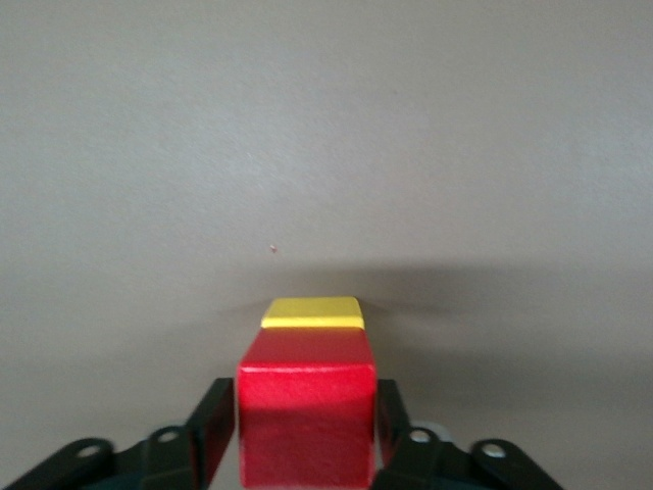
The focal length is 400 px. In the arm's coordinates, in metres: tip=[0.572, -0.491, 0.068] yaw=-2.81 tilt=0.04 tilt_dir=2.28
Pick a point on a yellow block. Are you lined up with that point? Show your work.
Yellow block: at (339, 310)
Where the gripper would land: (304, 399)
Gap right in the image ≈ 0.016 m
Gap up in the image ≈ 0.026 m
Image right, in the arm's axes = (cos(yaw), sin(yaw)) = (cos(-2.81), sin(-2.81)) = (-0.946, -0.326)
Image up, in the arm's axes = (-sin(yaw), cos(yaw)) = (0.326, -0.946)
Move = gap right × image right + gap up × image up = 0.016 × (-0.946, -0.326) + 0.026 × (0.326, -0.946) = (-0.007, -0.030) m
New position = tip + move = (0.572, -0.491) + (-0.007, -0.030) = (0.565, -0.521) m
Distance to move = √((-0.007)² + (-0.030)²) = 0.031 m
Lined up (within 0.02 m)? 0.031 ≥ 0.02, so no
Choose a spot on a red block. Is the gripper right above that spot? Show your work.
Red block: at (307, 380)
Where the gripper would land: (304, 399)
Gap right in the image ≈ 0.002 m
Gap up in the image ≈ 0.018 m
Image right, in the arm's axes = (cos(yaw), sin(yaw)) = (cos(-2.81), sin(-2.81)) = (-0.946, -0.326)
Image up, in the arm's axes = (-sin(yaw), cos(yaw)) = (0.326, -0.946)
Move = gap right × image right + gap up × image up = 0.002 × (-0.946, -0.326) + 0.018 × (0.326, -0.946) = (0.004, -0.018) m
New position = tip + move = (0.572, -0.491) + (0.004, -0.018) = (0.576, -0.509) m
Distance to move = √(0.004² + (-0.018)²) = 0.018 m
Lined up (within 0.02 m)? 0.018 < 0.02, so yes
